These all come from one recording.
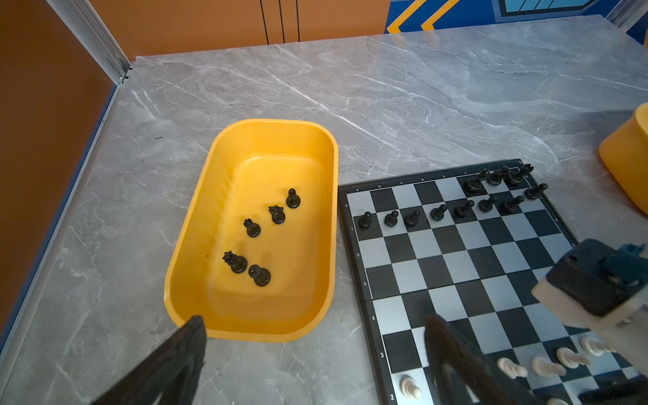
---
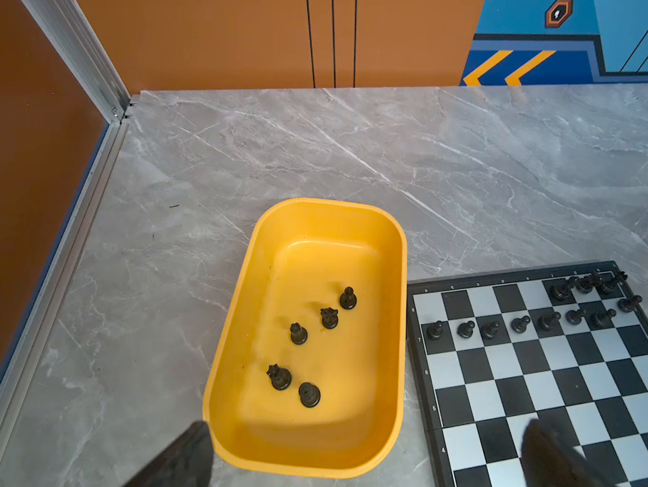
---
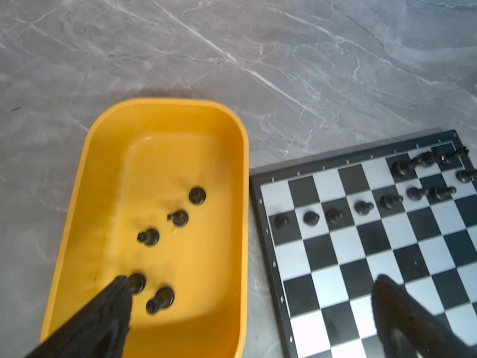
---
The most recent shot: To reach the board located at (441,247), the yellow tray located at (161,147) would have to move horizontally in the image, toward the right.
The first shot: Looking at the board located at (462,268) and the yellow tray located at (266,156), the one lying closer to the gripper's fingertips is the board.
